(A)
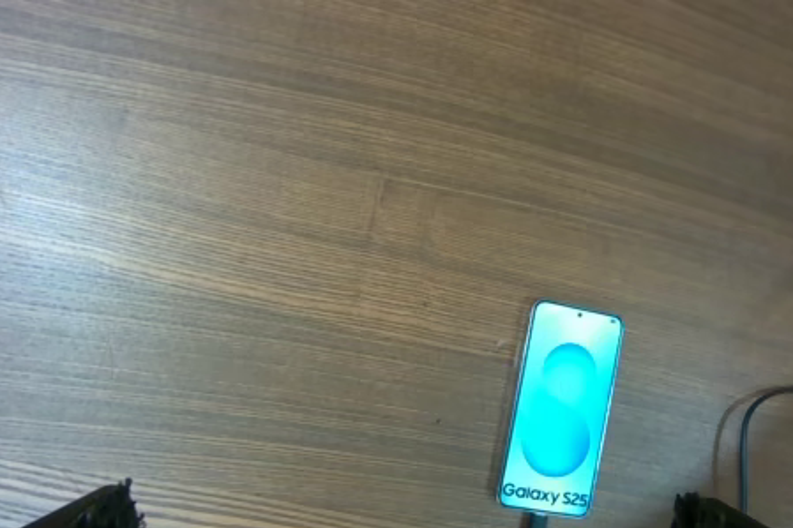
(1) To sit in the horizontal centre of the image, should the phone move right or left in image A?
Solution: left
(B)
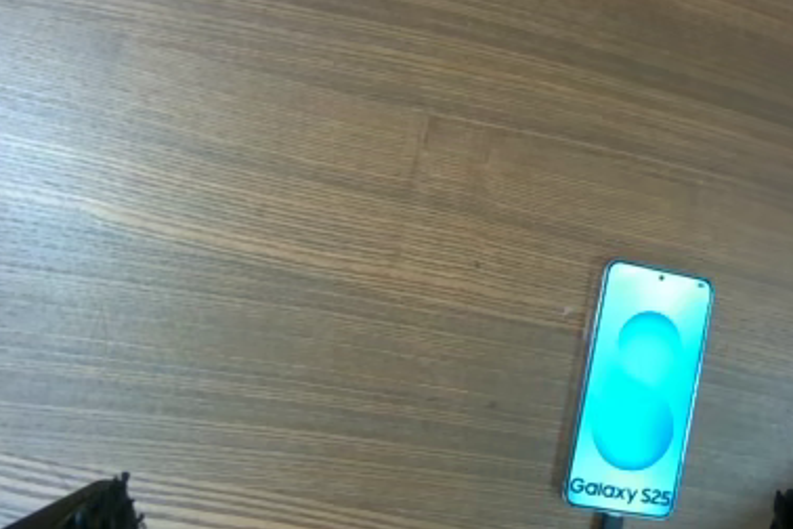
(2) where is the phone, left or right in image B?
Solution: right
